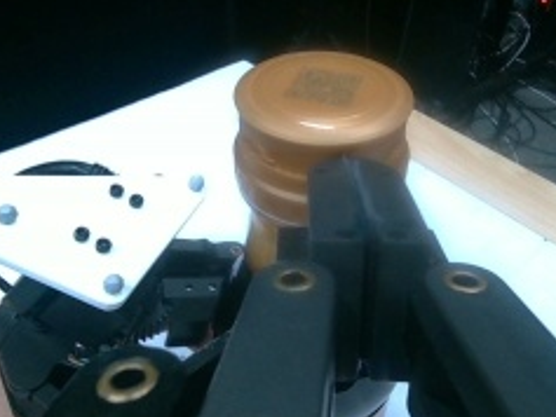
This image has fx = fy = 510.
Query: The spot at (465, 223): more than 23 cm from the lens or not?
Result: yes
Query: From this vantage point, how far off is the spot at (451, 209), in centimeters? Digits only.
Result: 42.4
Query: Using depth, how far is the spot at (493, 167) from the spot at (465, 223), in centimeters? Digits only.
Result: 11.4
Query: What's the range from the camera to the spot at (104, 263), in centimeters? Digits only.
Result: 15.0
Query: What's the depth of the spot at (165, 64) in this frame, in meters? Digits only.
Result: 1.121
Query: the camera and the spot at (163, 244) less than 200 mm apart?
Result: yes
